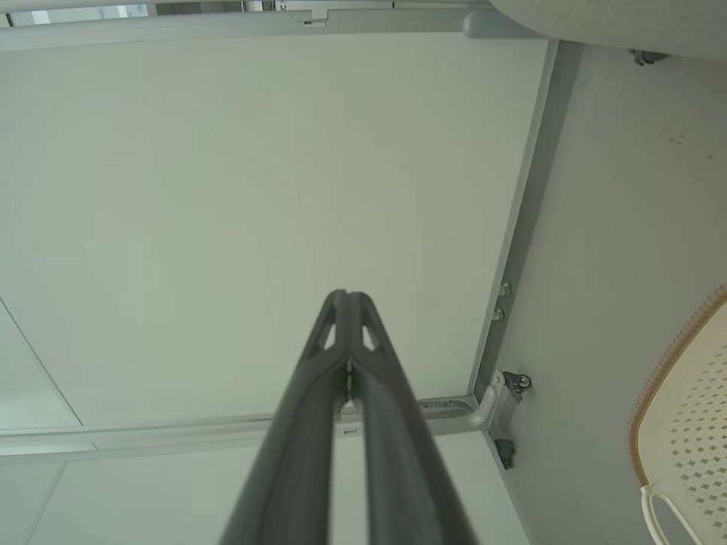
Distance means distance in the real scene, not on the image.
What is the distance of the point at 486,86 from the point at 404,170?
0.205m

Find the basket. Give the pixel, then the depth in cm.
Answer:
[708, 394], 41.7 cm

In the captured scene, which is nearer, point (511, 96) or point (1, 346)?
point (511, 96)

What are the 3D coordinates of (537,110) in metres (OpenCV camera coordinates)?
(0.327, -0.307, 0.724)

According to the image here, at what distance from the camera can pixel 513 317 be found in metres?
0.998

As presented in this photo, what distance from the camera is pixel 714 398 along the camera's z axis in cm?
41.9

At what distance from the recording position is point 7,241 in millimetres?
709

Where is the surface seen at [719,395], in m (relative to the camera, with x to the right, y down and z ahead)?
(0.384, 0.133, 0.416)

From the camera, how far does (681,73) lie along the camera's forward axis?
1.663ft

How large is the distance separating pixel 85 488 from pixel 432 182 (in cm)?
114.5

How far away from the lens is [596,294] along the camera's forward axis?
0.707 m

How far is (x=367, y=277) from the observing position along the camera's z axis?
2.885ft

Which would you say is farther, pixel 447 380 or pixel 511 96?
pixel 447 380

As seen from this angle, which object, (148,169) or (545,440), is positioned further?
(545,440)

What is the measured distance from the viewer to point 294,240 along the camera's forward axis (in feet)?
2.626

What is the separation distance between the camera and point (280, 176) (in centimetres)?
72.3

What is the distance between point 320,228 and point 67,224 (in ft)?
1.704

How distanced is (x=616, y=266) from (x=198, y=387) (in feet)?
3.293

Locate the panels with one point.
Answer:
[193, 226]
